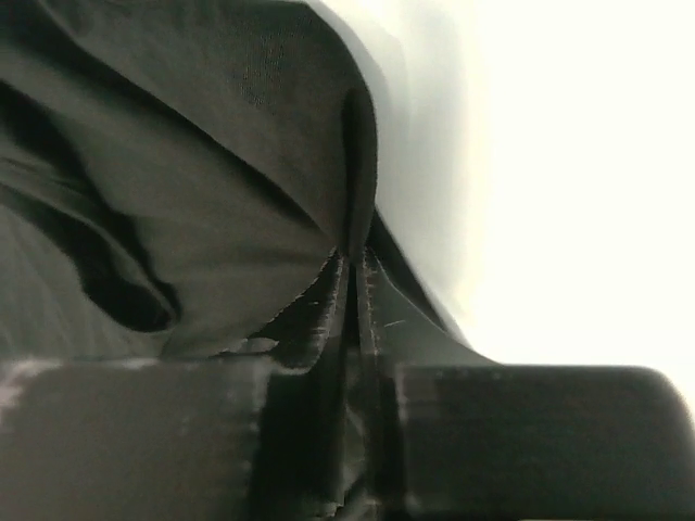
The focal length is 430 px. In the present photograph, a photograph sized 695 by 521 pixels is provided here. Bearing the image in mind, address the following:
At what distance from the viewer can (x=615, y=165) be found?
10.7 cm

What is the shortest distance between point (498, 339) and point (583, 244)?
47mm

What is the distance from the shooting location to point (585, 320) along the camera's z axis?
0.432 feet

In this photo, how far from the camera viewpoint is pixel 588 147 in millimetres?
108

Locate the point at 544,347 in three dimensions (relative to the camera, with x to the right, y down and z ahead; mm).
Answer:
(72, 32, 142)

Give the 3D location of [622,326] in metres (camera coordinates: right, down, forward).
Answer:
(0.090, 0.022, 0.127)

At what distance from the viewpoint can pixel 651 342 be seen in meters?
0.125

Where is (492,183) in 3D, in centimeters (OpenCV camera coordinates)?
(4.5, -2.3, 12.4)

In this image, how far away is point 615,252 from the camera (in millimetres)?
118

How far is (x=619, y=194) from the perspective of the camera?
0.110m

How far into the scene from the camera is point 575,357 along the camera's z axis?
13.9 cm

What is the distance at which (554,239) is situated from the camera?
0.124 meters

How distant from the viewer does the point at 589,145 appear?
107 millimetres
